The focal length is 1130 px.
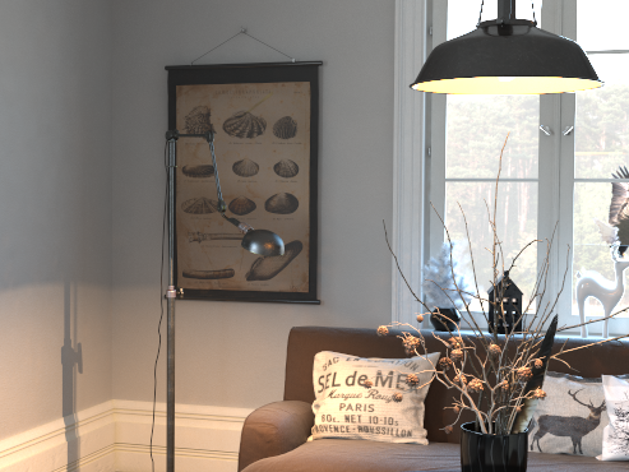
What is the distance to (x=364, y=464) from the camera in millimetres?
4009

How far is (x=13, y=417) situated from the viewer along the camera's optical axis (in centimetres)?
475

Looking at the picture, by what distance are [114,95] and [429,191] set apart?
164cm

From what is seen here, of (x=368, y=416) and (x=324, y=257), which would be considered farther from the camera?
(x=324, y=257)

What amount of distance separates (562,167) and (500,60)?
2367 millimetres

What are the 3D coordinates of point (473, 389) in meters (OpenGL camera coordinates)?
(0.41, -0.40, -2.97)

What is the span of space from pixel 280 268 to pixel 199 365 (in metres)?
0.65

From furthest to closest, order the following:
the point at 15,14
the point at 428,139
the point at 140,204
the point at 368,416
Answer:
the point at 140,204 → the point at 428,139 → the point at 15,14 → the point at 368,416

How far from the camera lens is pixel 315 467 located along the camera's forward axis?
13.2 ft

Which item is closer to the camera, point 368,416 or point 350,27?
point 368,416

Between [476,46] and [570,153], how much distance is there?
7.67 ft

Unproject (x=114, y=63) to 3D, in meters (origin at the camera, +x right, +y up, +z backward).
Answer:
(-1.00, 0.86, -5.59)

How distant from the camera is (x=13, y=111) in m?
4.71

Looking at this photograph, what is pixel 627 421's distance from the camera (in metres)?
4.07

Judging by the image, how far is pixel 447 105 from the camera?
5.19 m

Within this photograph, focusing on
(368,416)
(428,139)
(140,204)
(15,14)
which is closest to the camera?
(368,416)

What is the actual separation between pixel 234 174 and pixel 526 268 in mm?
1431

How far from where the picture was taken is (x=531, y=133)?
5.09 metres

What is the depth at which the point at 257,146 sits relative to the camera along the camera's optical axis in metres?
5.36

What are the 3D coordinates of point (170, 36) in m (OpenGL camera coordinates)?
(-0.70, 0.97, -5.51)

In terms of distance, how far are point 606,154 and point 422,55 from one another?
92 centimetres

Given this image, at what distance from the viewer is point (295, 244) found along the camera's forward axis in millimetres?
5319

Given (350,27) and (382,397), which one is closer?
(382,397)
